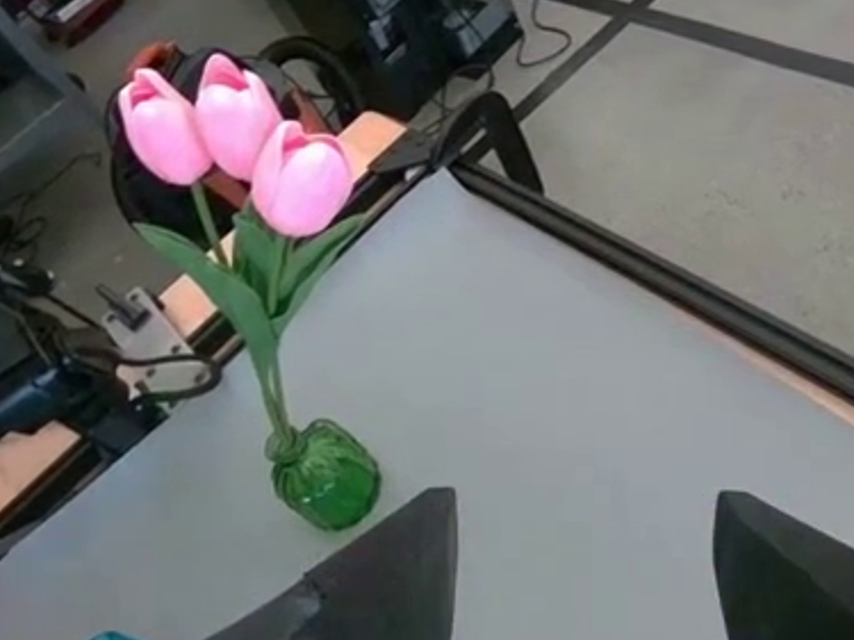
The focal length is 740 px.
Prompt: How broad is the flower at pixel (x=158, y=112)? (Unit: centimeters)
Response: Around 2.7 cm across.

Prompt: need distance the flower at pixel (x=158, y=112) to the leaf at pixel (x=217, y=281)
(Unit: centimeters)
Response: Around 8.9 cm.

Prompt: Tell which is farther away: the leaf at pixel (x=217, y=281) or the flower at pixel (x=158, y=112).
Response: Farther: the leaf

